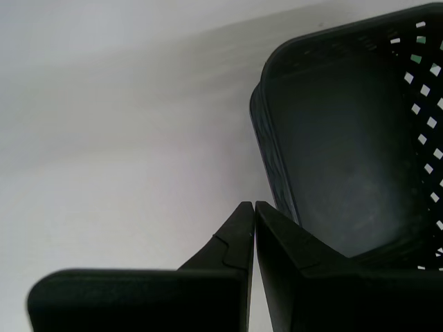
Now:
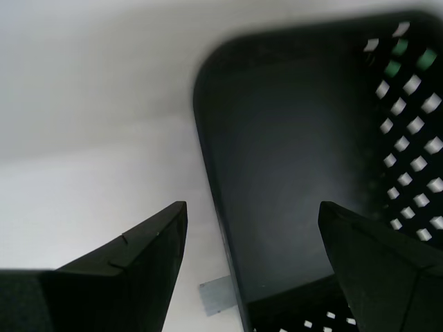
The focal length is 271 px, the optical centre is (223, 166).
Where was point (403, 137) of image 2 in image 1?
[430, 118]
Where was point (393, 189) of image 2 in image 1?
[427, 165]
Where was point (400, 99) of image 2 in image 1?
[424, 85]
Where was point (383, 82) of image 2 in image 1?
[407, 74]
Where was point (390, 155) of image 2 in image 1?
[420, 135]
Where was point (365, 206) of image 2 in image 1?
[403, 183]
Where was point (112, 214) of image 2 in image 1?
[190, 199]
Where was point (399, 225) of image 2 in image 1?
[436, 198]
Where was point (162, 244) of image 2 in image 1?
on the gripper
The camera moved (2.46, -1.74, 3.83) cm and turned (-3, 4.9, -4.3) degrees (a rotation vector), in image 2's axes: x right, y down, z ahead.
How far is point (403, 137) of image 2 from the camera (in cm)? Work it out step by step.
Same point in image 1: (430, 118)
Lens distortion: small
Without the rotation = (430, 118) rotated by (3, -4.9, 4.3) degrees = (400, 121)
Shift in y = 121 - 137 = -16 px
Pixels from centre = 121 - 166 = -45 px
Depth = (focal length * move down - pixels from centre * move ahead) / shift = (271 * (-1.74) - (-45) * 3.83) / (-16) = (-471.54 - (-172.35)) / (-16) = -299.19 / (-16) = 18.7 cm
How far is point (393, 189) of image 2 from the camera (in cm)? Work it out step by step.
Same point in image 1: (427, 165)
Lens distortion: small
Without the rotation = (427, 165) rotated by (3, -4.9, 4.3) degrees = (393, 165)
Shift in y = 165 - 189 = -24 px
Pixels from centre = 165 - 166 = -1 px
Depth = (focal length * move down - pixels from centre * move ahead) / shift = (271 * (-1.74) - (-1) * 3.83) / (-24) = (-471.54 - (-3.83)) / (-24) = -467.71 / (-24) = 19.5 cm
